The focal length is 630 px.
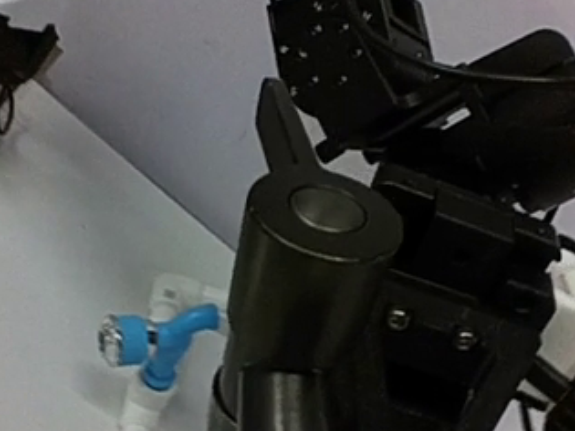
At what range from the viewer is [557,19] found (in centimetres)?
60.8

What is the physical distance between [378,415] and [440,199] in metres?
0.069

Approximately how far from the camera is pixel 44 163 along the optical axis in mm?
614

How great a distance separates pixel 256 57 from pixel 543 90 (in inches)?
18.12

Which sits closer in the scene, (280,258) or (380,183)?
(280,258)

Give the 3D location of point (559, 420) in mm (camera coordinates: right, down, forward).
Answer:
(95, 70, 196)

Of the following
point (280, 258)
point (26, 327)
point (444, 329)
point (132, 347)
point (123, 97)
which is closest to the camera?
point (280, 258)

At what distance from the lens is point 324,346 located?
11.6 cm

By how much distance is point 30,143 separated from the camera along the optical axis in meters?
0.611

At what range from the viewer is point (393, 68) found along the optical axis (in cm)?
25.9

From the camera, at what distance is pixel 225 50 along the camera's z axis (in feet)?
2.162

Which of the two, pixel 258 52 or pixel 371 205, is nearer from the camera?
pixel 371 205

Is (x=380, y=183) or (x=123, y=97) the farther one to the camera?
(x=123, y=97)

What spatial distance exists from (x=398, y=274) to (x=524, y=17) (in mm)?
530

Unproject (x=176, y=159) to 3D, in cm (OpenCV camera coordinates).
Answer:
(-13.4, -6.8, 74.8)

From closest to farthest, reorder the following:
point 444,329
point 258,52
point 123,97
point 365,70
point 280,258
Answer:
1. point 280,258
2. point 444,329
3. point 365,70
4. point 258,52
5. point 123,97

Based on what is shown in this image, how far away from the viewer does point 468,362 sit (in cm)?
17.5

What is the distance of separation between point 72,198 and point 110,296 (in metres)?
0.112

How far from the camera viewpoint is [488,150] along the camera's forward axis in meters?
0.249

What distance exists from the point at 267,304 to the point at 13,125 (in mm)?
575

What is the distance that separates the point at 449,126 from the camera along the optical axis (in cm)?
25.7

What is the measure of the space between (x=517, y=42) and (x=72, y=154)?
20.56 inches

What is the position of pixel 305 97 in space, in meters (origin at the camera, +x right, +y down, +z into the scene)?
(0.008, -0.052, 0.273)
